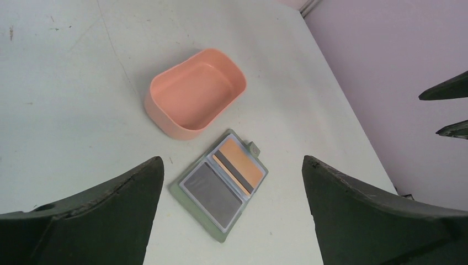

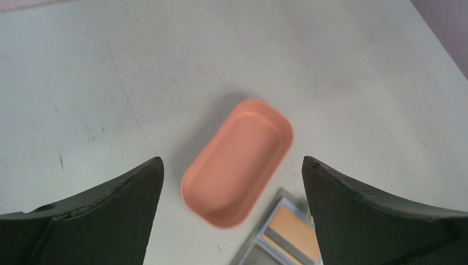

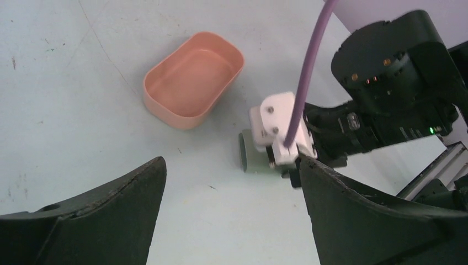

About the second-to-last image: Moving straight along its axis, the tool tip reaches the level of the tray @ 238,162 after 0.12 metres.
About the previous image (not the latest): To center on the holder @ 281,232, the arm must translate right.
